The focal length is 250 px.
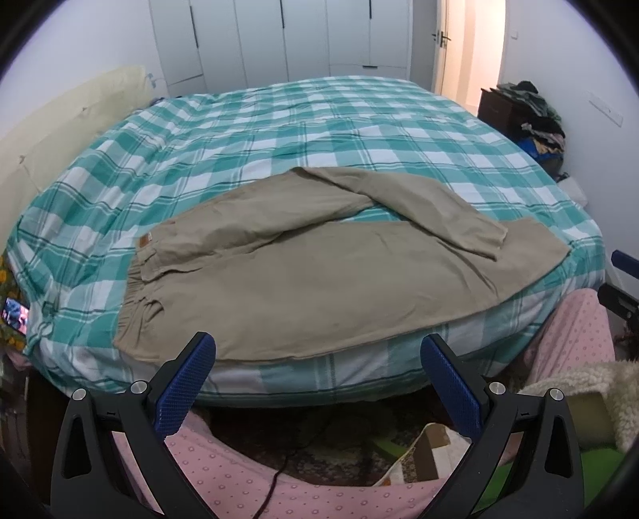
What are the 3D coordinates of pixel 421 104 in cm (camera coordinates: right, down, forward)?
(51.1, -77.1, 92.5)

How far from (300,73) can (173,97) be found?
124.4 centimetres

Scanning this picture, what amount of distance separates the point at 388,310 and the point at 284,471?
0.611 meters

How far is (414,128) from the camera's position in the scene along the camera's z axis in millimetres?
737

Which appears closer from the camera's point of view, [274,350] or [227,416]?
[274,350]

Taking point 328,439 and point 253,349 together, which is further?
point 328,439

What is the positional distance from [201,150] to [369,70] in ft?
6.603

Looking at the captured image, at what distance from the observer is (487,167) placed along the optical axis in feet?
1.934

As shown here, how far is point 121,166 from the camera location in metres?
0.590

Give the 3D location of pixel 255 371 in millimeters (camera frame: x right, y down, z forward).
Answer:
(-82, 145, 301)

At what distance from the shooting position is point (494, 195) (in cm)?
50.5

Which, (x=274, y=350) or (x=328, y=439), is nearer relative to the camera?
(x=274, y=350)

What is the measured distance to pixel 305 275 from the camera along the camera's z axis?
1.270ft

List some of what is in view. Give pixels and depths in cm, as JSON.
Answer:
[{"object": "khaki cotton pants", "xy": [320, 279], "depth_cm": 37.8}, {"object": "teal-and-white checked bed cover", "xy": [280, 131], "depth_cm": 76.6}]

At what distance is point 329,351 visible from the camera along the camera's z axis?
300 millimetres

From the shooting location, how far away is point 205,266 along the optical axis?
405 millimetres

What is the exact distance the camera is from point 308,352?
0.300 meters

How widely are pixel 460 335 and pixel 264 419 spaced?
24.10 inches
